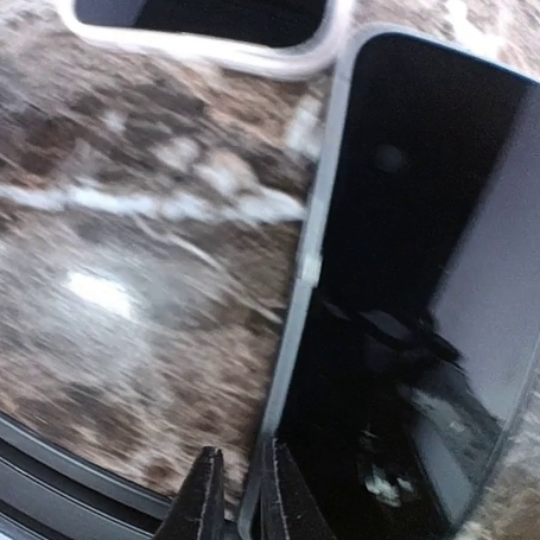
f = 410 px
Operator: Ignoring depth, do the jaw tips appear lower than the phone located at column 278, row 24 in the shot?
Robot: yes
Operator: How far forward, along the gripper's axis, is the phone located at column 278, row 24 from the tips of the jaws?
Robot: 1.5 inches
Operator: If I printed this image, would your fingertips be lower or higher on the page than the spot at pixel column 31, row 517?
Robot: higher
